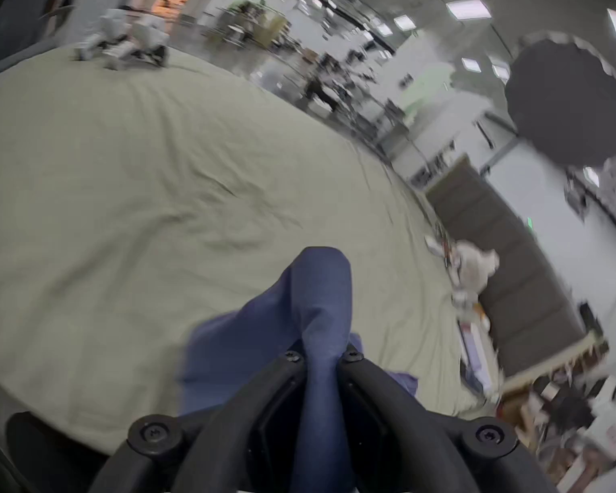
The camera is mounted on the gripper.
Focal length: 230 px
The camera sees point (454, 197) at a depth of 104.4 cm.
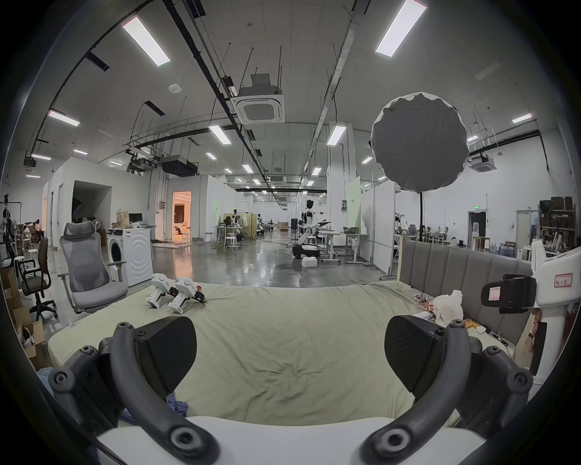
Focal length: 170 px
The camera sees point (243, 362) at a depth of 46.3 cm.
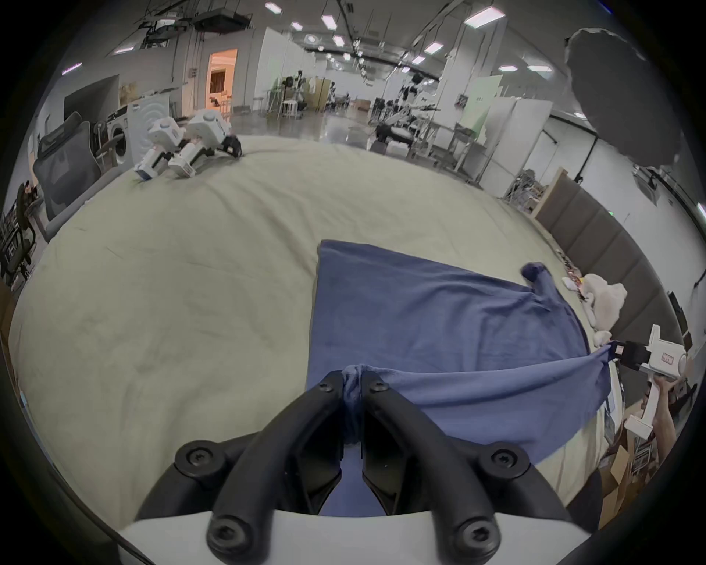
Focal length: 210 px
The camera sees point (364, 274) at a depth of 28.3 cm.
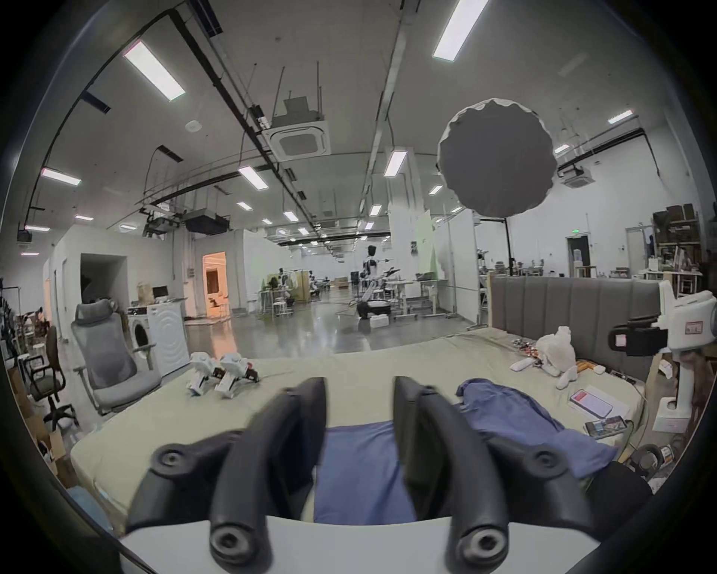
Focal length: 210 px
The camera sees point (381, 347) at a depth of 271.4 cm.
